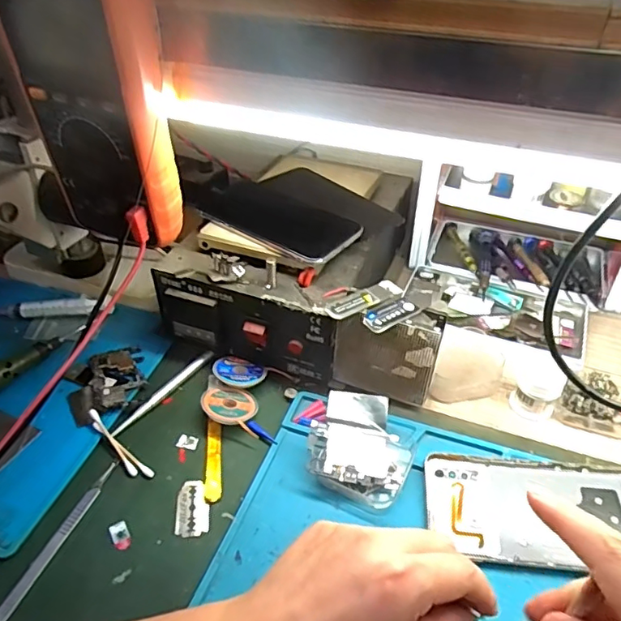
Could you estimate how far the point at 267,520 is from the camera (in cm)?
36.3

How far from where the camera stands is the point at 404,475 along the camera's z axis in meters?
0.381

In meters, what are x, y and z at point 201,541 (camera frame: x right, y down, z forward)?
(-0.073, 0.155, 0.355)

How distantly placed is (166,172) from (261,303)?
0.123 m

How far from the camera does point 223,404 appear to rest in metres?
0.426

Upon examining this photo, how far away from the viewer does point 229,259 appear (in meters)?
0.420

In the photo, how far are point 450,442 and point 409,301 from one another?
114mm

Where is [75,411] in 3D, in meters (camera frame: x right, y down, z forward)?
(-0.190, 0.082, 0.430)

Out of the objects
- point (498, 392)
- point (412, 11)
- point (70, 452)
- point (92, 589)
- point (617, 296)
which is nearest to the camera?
point (412, 11)

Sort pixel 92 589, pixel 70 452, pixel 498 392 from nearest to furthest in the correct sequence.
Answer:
1. pixel 92 589
2. pixel 70 452
3. pixel 498 392

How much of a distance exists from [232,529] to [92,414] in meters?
0.149

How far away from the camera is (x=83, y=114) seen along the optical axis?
319 mm

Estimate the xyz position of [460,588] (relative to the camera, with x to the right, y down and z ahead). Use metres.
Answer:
(0.073, 0.136, 0.258)

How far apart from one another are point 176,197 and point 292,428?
19.7 cm

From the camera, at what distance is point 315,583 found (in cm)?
25.3

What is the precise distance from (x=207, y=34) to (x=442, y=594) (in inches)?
13.81

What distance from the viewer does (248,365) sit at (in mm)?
465

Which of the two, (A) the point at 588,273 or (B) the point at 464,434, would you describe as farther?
(A) the point at 588,273

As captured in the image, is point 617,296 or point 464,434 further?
point 617,296

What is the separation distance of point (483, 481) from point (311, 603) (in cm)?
18.4

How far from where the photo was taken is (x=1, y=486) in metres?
0.384

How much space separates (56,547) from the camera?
0.350m

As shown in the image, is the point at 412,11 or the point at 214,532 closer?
the point at 412,11
